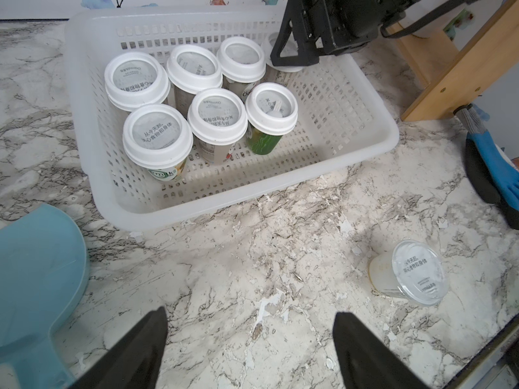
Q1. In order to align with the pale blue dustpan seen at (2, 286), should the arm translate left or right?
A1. Left

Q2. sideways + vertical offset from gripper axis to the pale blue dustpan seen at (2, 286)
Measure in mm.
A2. Left: 253 millimetres; down: 87 millimetres

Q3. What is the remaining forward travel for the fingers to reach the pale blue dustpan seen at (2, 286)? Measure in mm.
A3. 98 millimetres

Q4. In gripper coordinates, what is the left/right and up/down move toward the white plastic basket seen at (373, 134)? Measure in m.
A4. Right: 0.159 metres; up: 0.030 metres

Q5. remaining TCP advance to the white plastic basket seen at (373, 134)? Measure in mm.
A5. 222 millimetres

